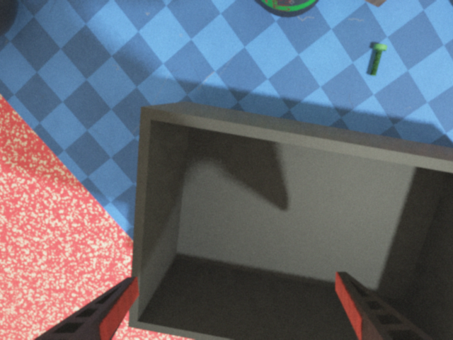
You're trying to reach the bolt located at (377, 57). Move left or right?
The bolt located at (377, 57) is positioned to the gripper's right.

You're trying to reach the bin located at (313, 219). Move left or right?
The bin located at (313, 219) is positioned to the gripper's right.

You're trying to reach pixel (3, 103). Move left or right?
Pixel (3, 103) is positioned to the gripper's left.

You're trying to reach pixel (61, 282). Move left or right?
Pixel (61, 282) is positioned to the gripper's left.

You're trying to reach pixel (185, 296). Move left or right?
Pixel (185, 296) is positioned to the gripper's left.

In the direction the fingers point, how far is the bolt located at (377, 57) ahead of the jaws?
Along the tool axis, the bolt located at (377, 57) sits beyond the tool tip by 0.050 m.

